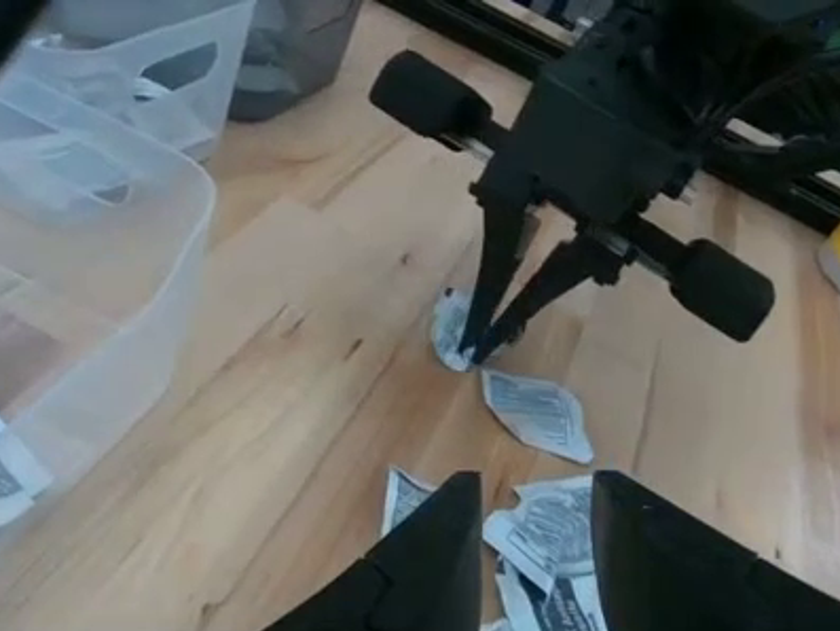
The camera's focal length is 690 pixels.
Prompt: Distance of the white packet at pixel (538, 409) from the lens? In millimeters, please. Reply in plain English.
Response: Maybe 313mm.

Prompt: Does the white packet at pixel (538, 409) measure wider than 62mm across? Return a boolean.
Response: false

